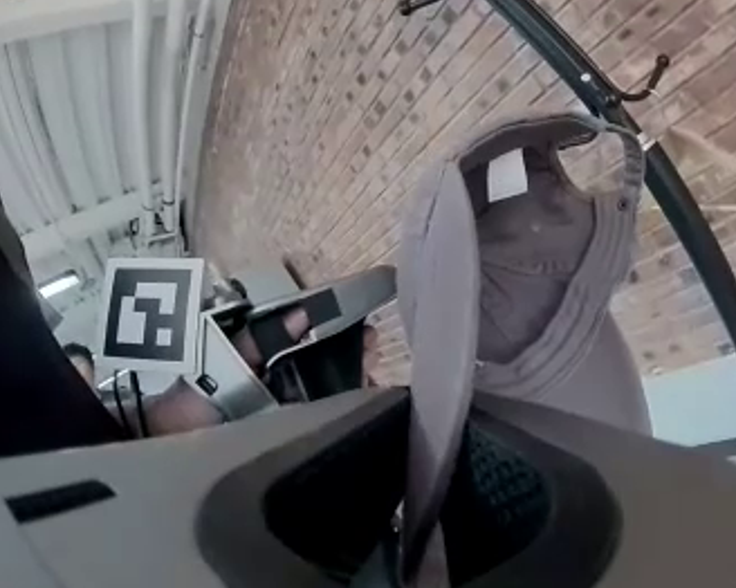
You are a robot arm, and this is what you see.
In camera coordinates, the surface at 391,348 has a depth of 170 cm.
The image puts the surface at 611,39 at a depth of 47 cm.
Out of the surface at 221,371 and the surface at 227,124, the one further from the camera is the surface at 227,124.
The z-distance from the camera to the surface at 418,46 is 79 cm.
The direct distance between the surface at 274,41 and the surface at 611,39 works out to 130 cm.
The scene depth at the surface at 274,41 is 119 cm.
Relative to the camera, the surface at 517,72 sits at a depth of 65 cm.
